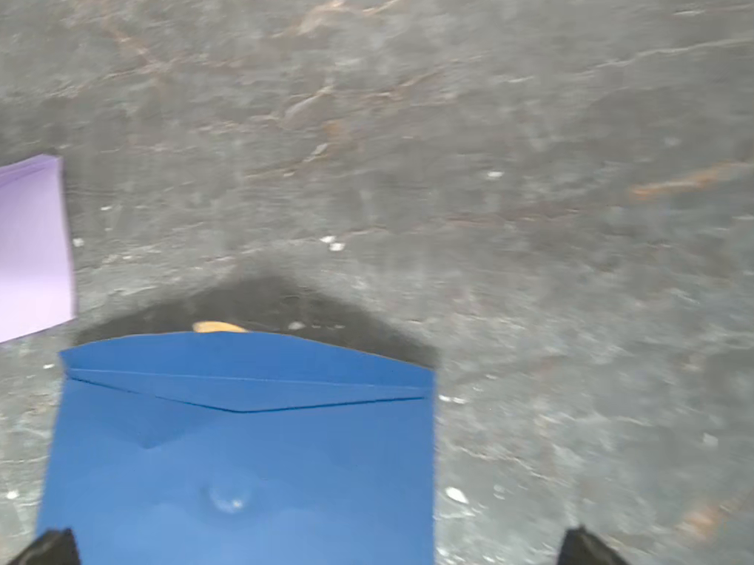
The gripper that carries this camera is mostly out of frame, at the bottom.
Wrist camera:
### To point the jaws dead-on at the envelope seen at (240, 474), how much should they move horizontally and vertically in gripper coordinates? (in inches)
left by 1.9 inches; down by 5.1 inches

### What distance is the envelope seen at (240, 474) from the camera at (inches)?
10.8 inches

